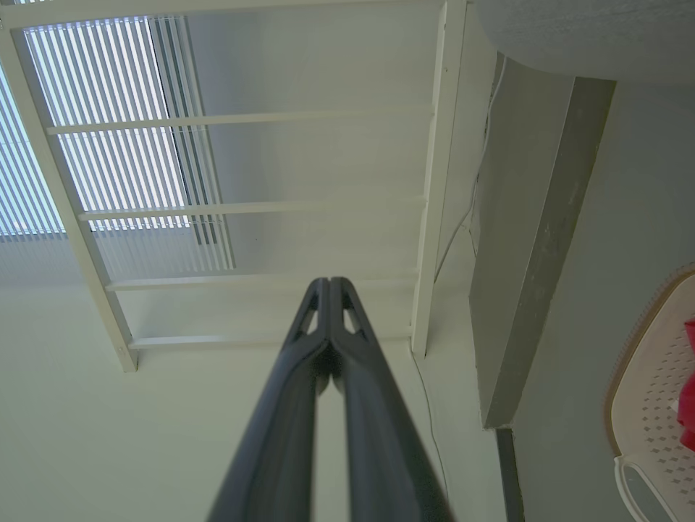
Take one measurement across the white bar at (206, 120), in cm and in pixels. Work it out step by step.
Real size ~ 82.5 cm
Edge pixels: (46, 129), (432, 109)
Size in the image = sqrt((432 - 46)**2 + (129 - 109)**2) = 387 px
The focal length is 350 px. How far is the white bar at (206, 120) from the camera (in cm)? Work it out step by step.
Distance from the camera = focal length * real size / size in the image = 350 * 82.5 / 387 = 74.6 cm
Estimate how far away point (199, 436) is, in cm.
100.1
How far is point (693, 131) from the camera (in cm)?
43.6
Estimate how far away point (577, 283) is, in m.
0.683
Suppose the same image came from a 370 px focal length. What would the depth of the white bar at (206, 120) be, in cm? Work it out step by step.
Distance from the camera = focal length * real size / size in the image = 370 * 82.5 / 387 = 78.9 cm
